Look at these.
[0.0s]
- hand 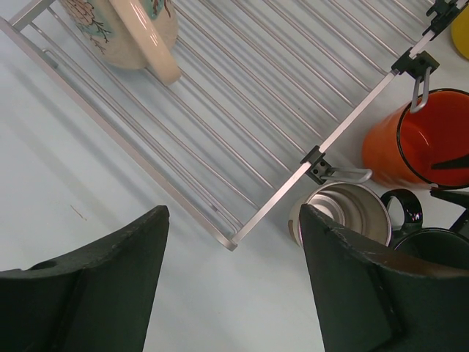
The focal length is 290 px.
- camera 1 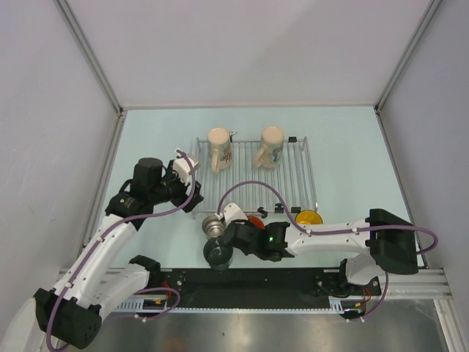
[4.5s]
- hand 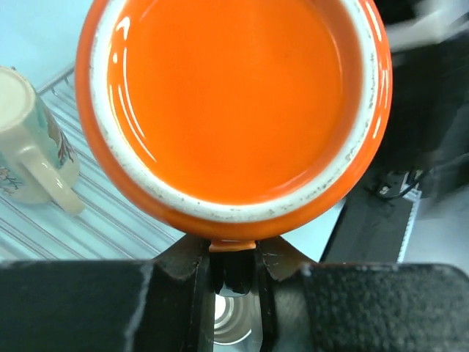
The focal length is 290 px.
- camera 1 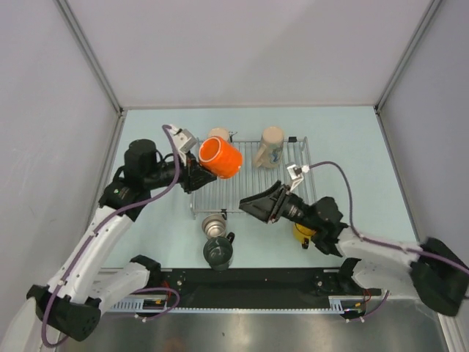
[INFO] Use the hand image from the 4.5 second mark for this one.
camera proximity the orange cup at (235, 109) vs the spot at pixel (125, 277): The spot at pixel (125, 277).
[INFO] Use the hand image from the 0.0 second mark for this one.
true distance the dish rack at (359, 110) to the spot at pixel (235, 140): 13.4 centimeters.
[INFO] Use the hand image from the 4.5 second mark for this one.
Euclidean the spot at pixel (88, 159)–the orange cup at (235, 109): 40.2 centimeters.
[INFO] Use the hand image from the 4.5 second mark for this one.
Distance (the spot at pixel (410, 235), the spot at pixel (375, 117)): 54.8 centimeters.
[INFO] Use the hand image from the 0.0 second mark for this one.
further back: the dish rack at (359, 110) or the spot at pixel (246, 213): The spot at pixel (246, 213).
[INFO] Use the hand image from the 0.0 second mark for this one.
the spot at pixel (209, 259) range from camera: 31.5 centimeters.
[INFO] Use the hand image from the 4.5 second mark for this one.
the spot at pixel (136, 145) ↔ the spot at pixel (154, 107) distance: 1.2 centimeters.
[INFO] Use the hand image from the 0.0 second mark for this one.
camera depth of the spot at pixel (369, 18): 34.3 centimeters.
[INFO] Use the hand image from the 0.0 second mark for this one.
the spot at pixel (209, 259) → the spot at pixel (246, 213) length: 6.5 centimeters.
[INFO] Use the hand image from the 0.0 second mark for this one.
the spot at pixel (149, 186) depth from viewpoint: 32.3 centimeters.
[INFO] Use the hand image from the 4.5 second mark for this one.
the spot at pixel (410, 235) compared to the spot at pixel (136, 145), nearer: The spot at pixel (136, 145).
